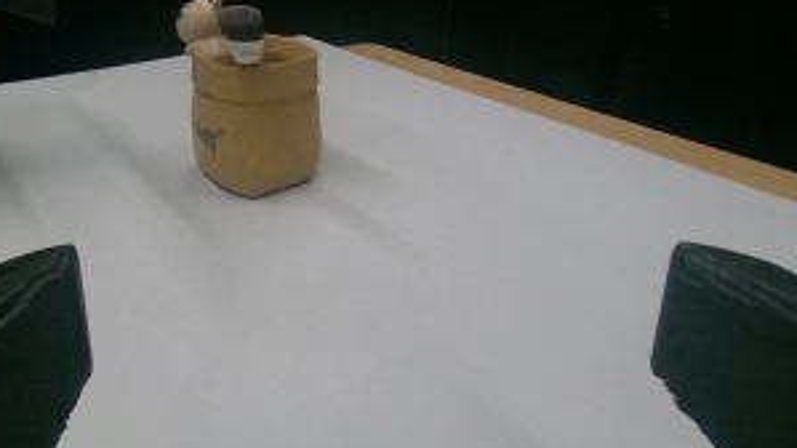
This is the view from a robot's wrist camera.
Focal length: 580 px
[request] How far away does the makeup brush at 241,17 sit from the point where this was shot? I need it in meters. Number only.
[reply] 0.269
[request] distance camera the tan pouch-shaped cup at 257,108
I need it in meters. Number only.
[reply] 0.314
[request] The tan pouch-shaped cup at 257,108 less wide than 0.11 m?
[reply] Yes
